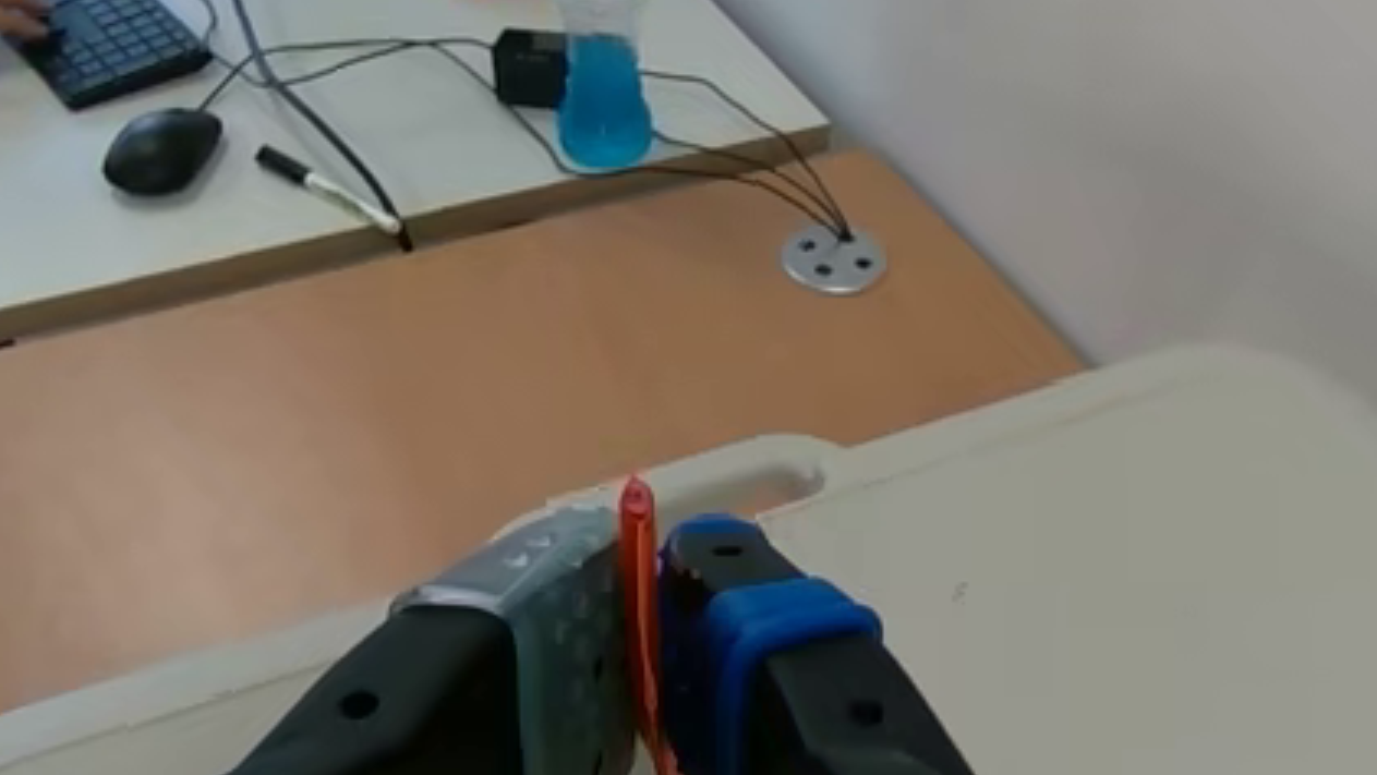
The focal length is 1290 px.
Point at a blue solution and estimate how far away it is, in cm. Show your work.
Pixel: (606, 122)
Edge pixels: (606, 37), (606, 168)
Size in the image = 168 - 37 = 131 px
Physical size ~ 9.1 cm
Distance from the camera = focal length * physical size / size in the image = 1290 * 9.1 / 131 = 89.6 cm
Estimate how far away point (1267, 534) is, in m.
0.458
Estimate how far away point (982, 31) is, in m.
0.846
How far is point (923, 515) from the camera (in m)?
0.451
